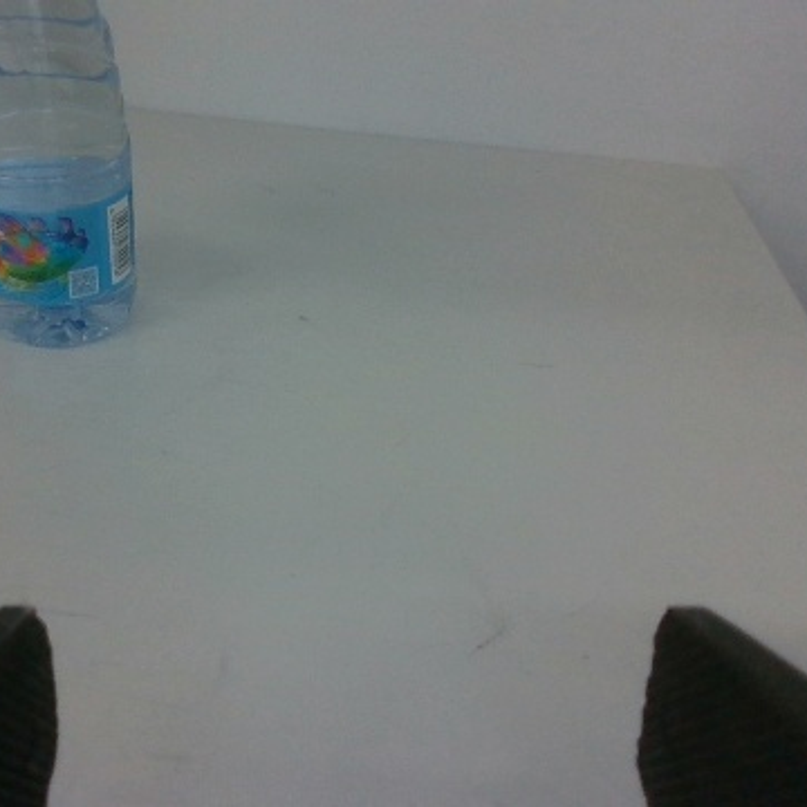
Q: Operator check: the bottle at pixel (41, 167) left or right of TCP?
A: That's left.
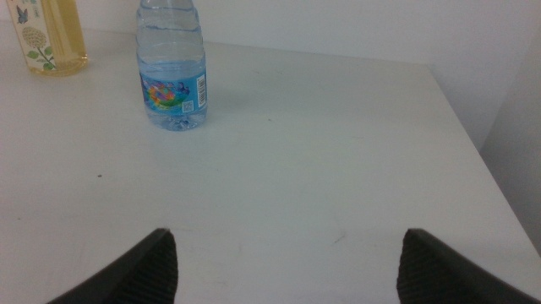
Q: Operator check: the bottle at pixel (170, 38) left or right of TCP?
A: That's left.
